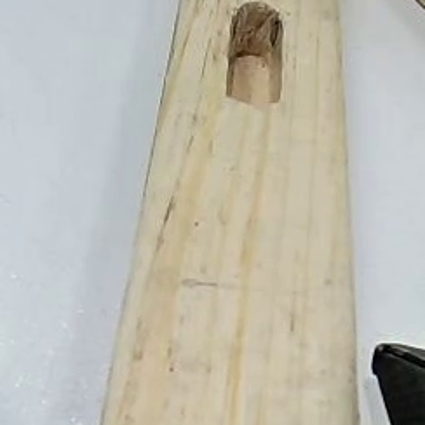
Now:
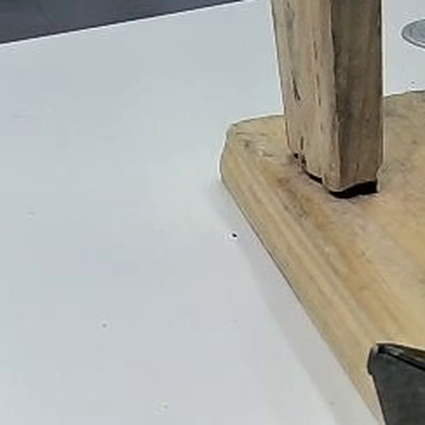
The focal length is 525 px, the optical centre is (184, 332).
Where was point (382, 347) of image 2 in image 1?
on the gripper
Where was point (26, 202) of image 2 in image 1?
out of view
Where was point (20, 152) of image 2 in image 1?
out of view
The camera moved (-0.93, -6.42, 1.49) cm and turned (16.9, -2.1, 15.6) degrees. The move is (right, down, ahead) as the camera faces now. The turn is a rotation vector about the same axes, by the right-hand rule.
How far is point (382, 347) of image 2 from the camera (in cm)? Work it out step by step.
Match in image 1: it moves with the camera, so can't triangulate
Depth ≈ 9.4 cm
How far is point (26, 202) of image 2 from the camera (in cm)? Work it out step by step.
Match in image 1: out of view, so can't triangulate
Depth ≈ 22.8 cm
